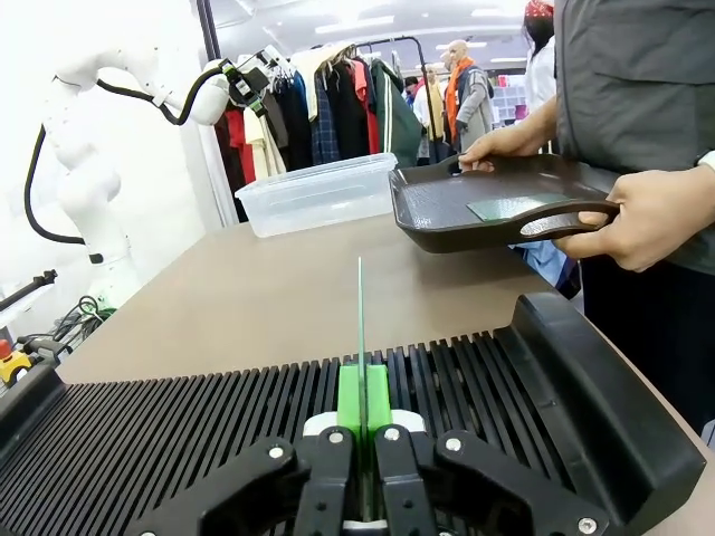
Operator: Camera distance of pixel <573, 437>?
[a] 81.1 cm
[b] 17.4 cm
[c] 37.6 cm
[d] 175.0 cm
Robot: [b]
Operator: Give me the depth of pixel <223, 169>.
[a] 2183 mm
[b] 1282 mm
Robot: [a]
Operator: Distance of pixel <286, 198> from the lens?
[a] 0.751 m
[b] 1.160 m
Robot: [a]
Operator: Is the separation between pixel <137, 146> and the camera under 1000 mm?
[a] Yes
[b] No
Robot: [b]
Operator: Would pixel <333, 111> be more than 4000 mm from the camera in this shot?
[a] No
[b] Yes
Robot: [a]
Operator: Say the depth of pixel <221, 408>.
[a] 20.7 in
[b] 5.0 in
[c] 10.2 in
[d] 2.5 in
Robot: [c]
